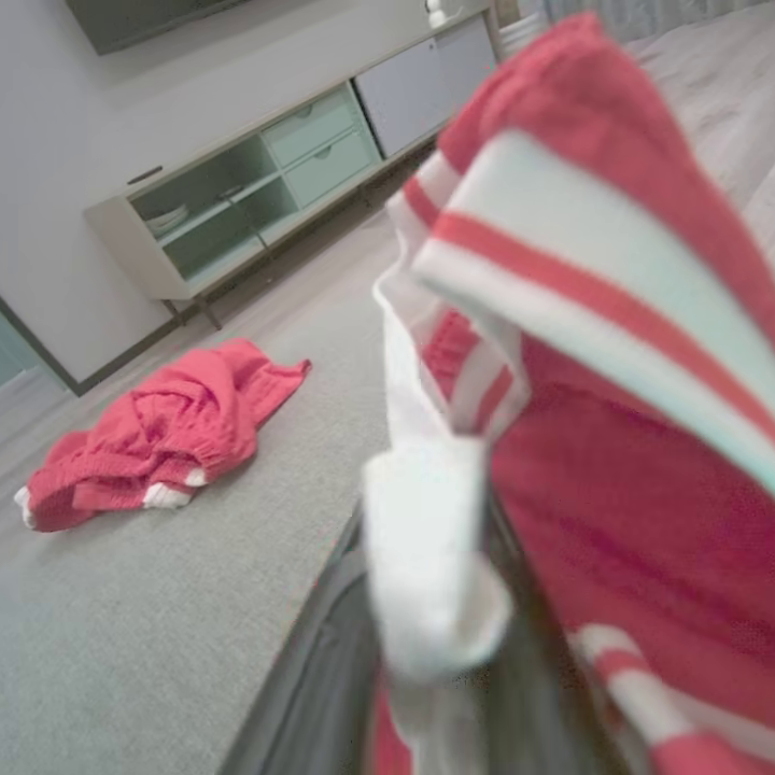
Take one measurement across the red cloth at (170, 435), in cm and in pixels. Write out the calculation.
Actual size ≈ 19.9 cm
Opposite edges: (35, 529), (274, 365)
Apparent size = √((274 - 35)² + (529 - 365)²) = 290 px
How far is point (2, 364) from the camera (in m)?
2.46
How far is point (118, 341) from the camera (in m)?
1.96
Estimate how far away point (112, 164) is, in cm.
180.6
